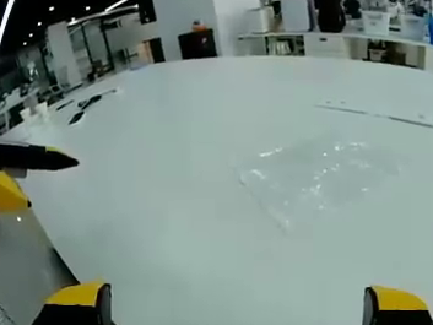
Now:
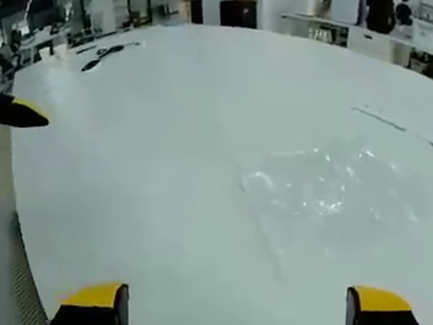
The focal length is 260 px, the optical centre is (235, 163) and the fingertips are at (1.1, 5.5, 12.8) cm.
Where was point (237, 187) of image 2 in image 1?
[237, 184]
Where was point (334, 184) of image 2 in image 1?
[317, 168]
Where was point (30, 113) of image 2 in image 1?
[62, 157]
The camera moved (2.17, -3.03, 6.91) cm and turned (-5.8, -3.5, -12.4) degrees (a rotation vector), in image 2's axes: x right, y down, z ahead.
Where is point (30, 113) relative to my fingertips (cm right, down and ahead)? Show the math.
Same point in image 1: (62, 157)
Lens distortion: too large to triangulate
Depth by eye ~ 19.6 cm
Right of the camera ~ -20.6 cm
Down from the camera ~ -5.0 cm
From the fingertips = (right, down, depth) - fingertips = (-20.6, -5.0, 19.6) - (1.1, 5.5, 12.8) = (-21.7, -10.5, 6.8) cm
Would the fingertips close on that exact spot? no
